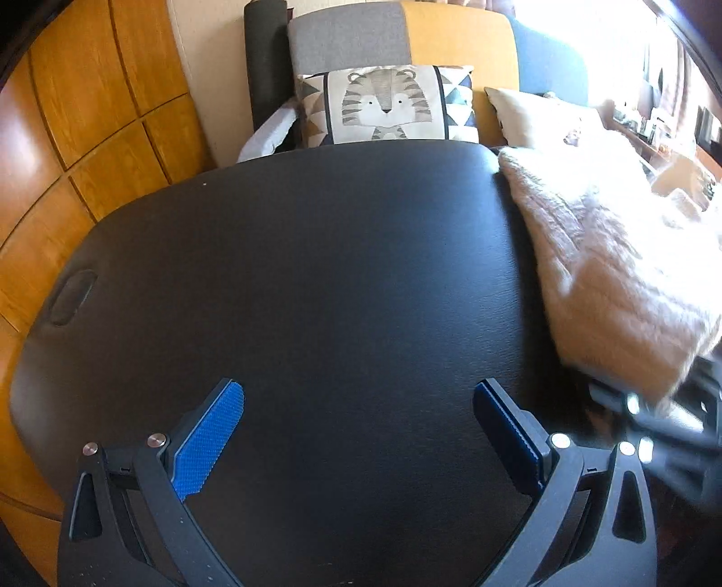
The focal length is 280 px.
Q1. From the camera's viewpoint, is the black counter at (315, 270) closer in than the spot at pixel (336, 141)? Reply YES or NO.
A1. YES.

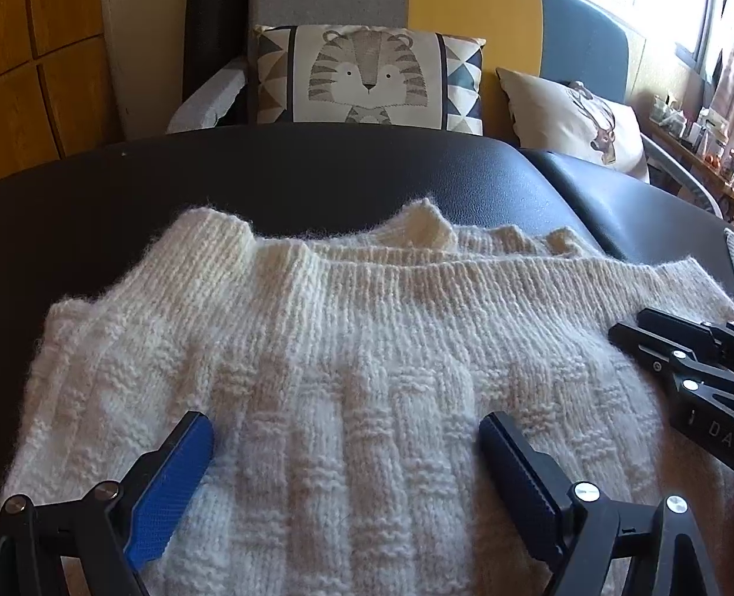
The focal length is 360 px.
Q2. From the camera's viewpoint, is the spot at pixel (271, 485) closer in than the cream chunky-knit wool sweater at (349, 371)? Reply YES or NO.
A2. YES.

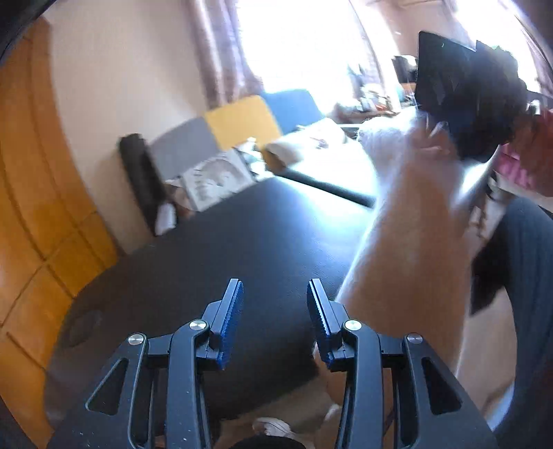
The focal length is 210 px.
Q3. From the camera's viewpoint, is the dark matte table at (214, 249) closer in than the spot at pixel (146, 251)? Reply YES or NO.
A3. YES.

